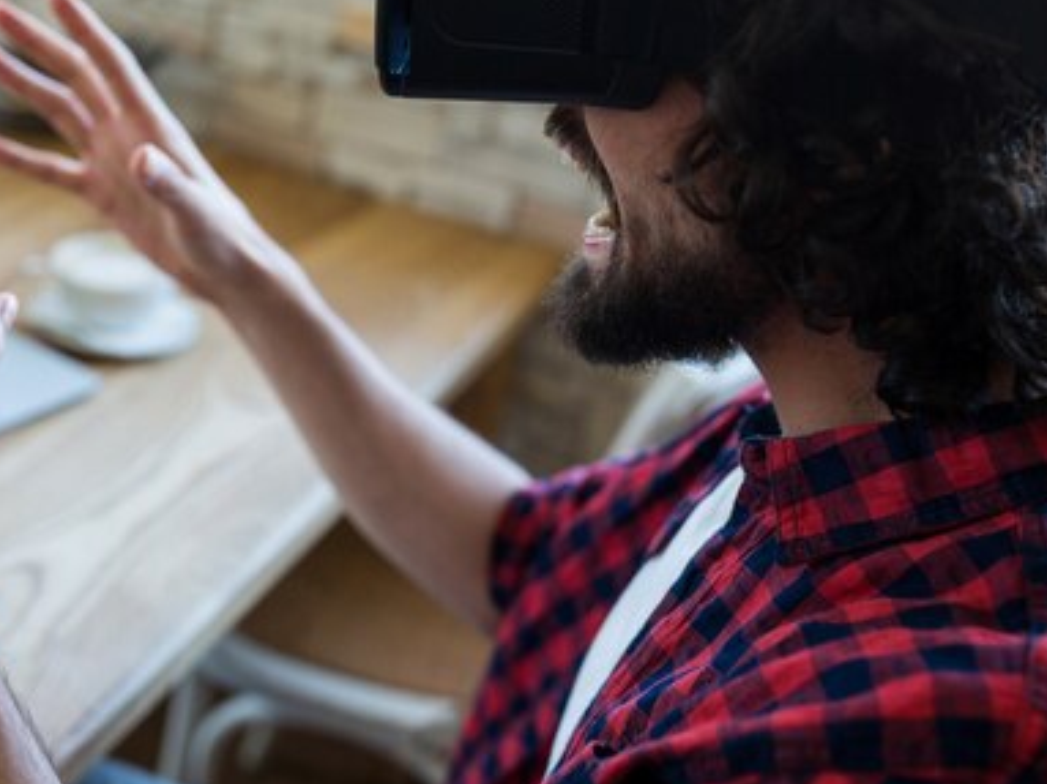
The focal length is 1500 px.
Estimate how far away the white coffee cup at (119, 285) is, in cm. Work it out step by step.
Opposite edges: (62, 238), (142, 319)
Actual size ≈ 11.5 cm
Size in pixels = √((142 − 62)² + (319 − 238)²) = 114 px
Distance = focal length × actual size ÷ size in pixels = 1500 × 11.5 ÷ 114 = 151.3 cm
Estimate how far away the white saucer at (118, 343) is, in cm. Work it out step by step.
Opposite edges: (23, 324), (201, 331)
Actual size ≈ 18.0 cm
Size in pixels = √((201 − 23)² + (331 − 324)²) = 178 px
Distance = focal length × actual size ÷ size in pixels = 1500 × 18.0 ÷ 178 = 151.7 cm
